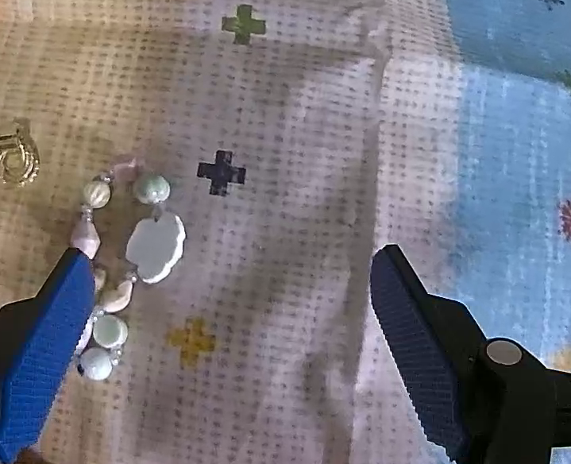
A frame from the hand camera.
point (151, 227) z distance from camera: 0.15 m
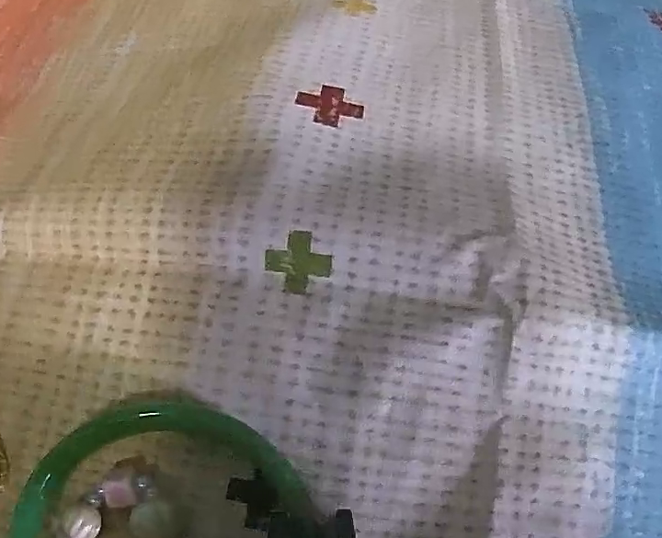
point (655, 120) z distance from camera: 0.18 m
